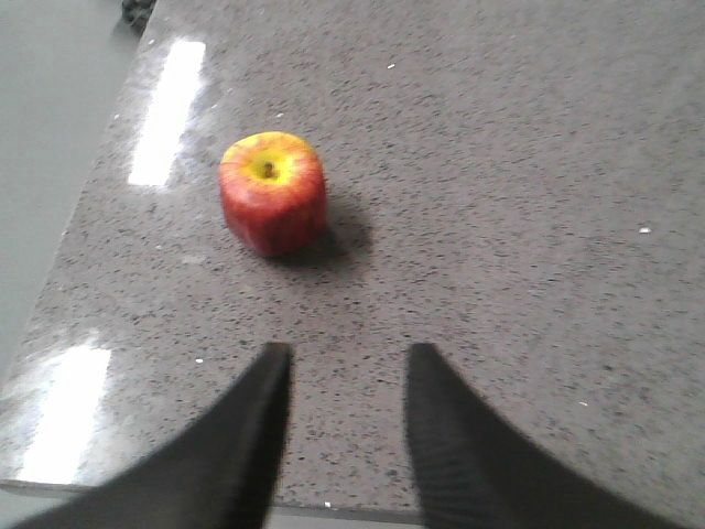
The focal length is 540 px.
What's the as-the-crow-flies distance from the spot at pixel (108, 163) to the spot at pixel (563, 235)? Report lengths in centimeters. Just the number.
32.7
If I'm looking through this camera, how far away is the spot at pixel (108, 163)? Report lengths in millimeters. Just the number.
397
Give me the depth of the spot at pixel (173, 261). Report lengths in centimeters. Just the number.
35.1
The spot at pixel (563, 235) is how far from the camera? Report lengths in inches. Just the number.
14.8
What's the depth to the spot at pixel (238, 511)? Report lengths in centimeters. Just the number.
7.0
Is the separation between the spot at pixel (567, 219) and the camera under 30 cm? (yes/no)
No.
